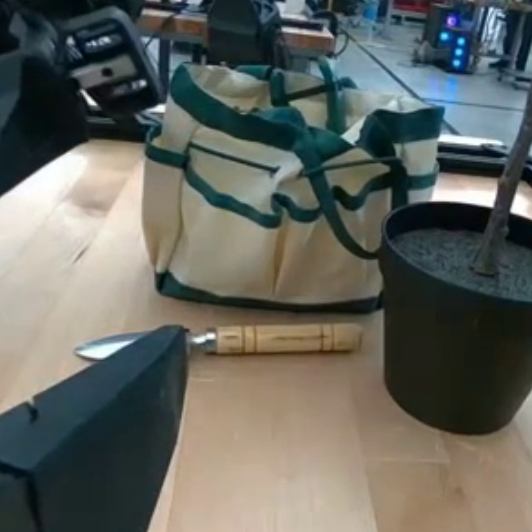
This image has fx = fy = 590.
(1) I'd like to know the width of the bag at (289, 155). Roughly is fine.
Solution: roughly 18 cm
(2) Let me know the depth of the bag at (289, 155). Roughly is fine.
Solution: roughly 33 cm
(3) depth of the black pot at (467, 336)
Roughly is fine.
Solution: roughly 29 cm
